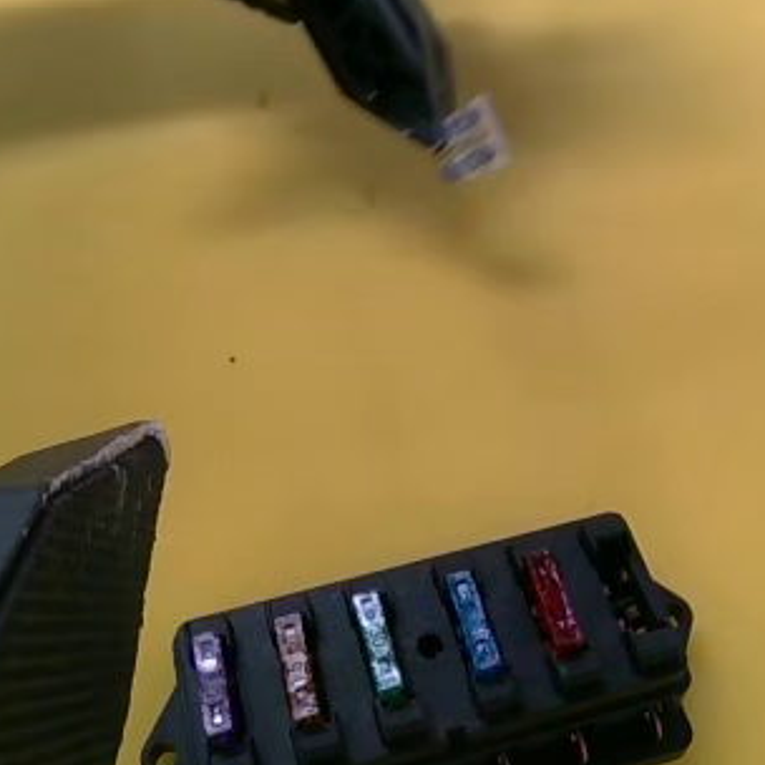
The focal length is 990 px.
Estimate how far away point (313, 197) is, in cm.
28.9
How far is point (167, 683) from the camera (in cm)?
20.6
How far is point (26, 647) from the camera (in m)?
0.067
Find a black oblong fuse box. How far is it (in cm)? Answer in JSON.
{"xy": [356, 715], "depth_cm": 18.3}
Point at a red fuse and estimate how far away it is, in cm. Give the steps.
Position in the image: (552, 607)
Endpoints: (534, 552), (572, 656)
Apparent span = sqrt((572 - 534)^2 + (656 - 552)^2) = 111 px
True span: about 2.2 cm
Distance from the camera = focal length * true span / apparent span = 990 * 2.2 / 111 = 19.6 cm
